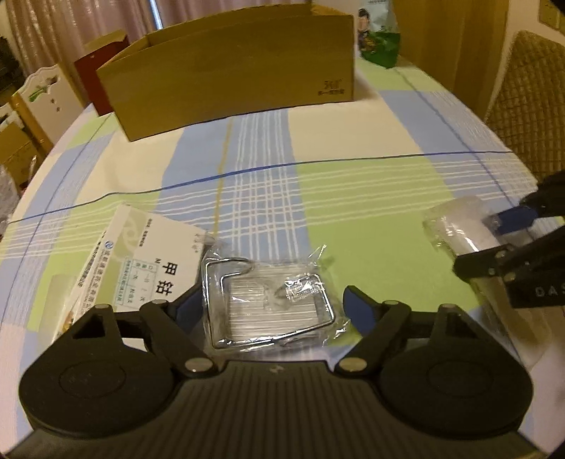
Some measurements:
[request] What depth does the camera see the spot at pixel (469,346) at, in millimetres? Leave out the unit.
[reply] 56
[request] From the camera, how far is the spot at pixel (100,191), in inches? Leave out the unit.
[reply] 10.9
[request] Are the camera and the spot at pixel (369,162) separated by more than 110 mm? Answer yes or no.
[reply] yes
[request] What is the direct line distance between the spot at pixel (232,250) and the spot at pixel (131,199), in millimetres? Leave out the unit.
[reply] 145
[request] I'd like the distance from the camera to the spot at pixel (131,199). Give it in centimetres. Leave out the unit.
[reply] 25.6
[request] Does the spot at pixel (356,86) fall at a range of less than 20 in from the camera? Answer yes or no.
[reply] yes
